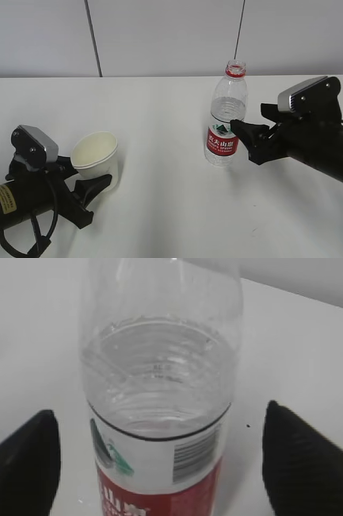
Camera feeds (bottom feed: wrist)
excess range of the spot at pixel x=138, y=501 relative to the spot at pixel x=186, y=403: 3.3 cm.
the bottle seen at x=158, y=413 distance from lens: 13.6 cm.
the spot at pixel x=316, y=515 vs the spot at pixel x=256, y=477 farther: The spot at pixel x=256, y=477.
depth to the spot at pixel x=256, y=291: 46.3 cm.
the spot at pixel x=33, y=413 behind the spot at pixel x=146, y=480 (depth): 15.3 cm.
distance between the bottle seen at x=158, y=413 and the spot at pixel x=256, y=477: 16.1 cm.
